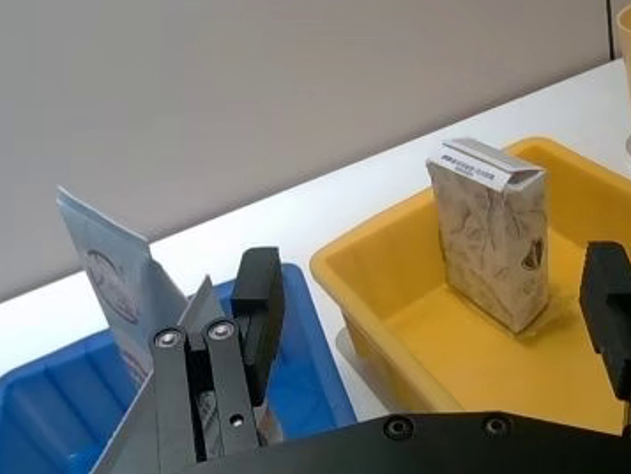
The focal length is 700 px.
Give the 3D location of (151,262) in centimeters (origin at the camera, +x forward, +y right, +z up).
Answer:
(28.6, -6.4, -1.0)

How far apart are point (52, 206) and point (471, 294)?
0.32 metres

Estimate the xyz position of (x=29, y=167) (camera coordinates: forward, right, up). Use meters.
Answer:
(0.533, -0.206, 0.052)

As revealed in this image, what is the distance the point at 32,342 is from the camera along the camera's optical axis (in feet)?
1.76

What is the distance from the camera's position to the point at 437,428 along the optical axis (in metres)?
0.12

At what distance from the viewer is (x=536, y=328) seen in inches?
16.42

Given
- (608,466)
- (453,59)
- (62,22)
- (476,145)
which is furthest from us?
(453,59)

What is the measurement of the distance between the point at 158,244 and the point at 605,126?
1.300 ft

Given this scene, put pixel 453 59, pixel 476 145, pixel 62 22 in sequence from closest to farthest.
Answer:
pixel 476 145
pixel 62 22
pixel 453 59

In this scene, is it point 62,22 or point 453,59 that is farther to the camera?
point 453,59

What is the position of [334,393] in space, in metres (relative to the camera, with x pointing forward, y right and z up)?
(0.341, 0.010, -0.074)

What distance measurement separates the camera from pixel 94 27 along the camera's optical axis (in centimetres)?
49.8

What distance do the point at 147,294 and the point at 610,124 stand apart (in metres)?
0.45

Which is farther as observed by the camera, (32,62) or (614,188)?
(32,62)

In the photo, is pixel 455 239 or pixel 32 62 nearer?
pixel 455 239

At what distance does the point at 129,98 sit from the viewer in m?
0.53

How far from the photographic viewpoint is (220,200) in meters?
0.60

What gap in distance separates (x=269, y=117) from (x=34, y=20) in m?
0.18

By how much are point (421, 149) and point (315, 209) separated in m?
0.12

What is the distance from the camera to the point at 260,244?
1.869 feet

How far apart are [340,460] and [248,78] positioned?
46.8cm

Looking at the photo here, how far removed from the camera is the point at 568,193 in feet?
1.43

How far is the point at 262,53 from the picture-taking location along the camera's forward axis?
55.0cm
